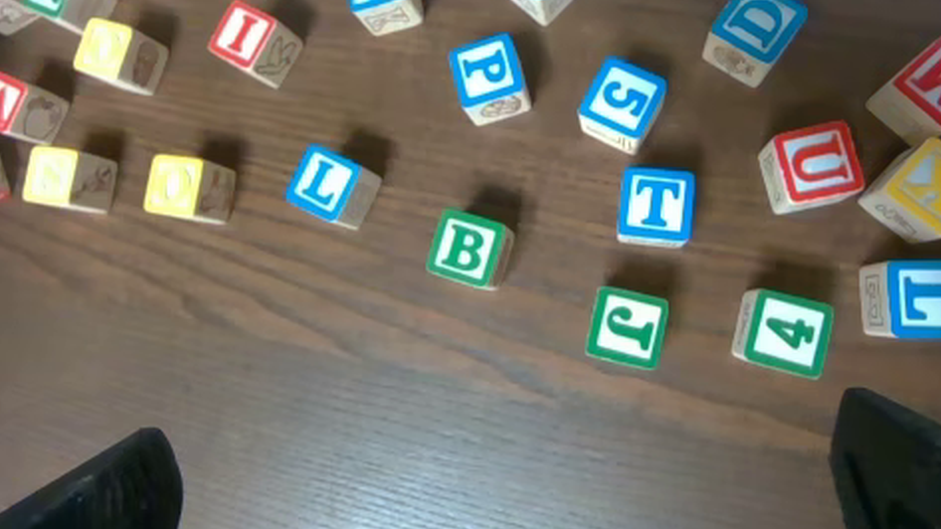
[request] Would the left-right distance between the block located at (934,187) and the yellow-faced cube located at (191,183) start shrinking if the block located at (934,187) rolled toward the left of the picture?
[reply] Yes
[request] In a mirrored, selfie-style preview of this shot, which way from the block located at (934,187) is the yellow-faced cube located at (191,183): left or right?
[reply] Right
